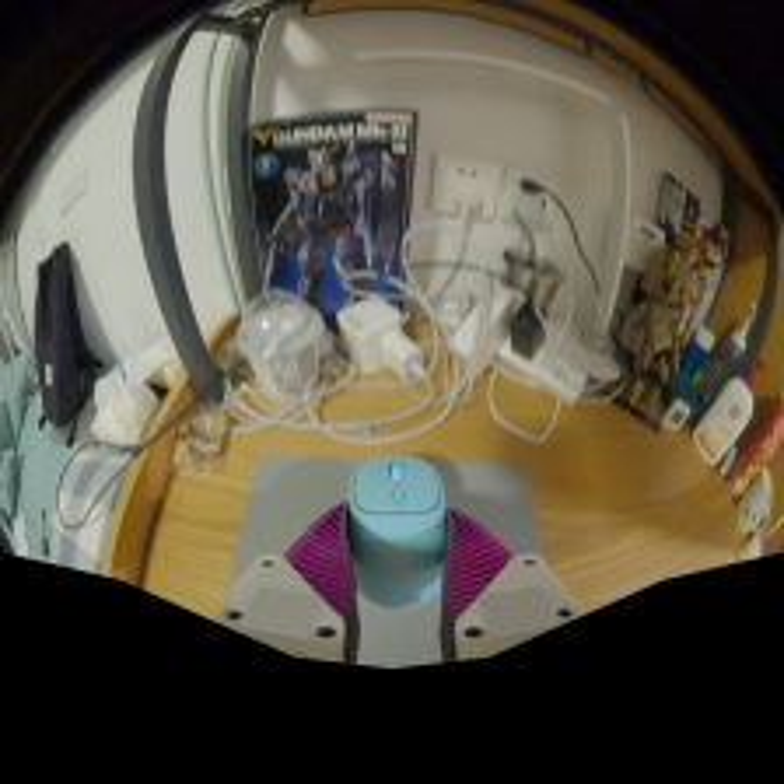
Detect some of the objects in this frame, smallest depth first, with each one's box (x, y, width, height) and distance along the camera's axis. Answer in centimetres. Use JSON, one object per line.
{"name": "gray mat", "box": [228, 455, 314, 210], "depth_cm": 25.6}
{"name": "crumpled plastic wrapper", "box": [172, 406, 56, 70], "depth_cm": 27.7}
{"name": "Gundam model box", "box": [252, 112, 164, 217], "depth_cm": 28.4}
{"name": "clear plastic container", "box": [234, 290, 92, 112], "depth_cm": 28.7}
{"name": "white cable", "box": [304, 371, 154, 73], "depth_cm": 30.7}
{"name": "white power adapter", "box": [448, 287, 74, 95], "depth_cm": 31.2}
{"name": "white cable", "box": [224, 360, 206, 74], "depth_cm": 31.3}
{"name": "white power strip", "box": [497, 340, 91, 66], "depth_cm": 32.8}
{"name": "white power adapter", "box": [336, 298, 88, 87], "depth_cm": 33.9}

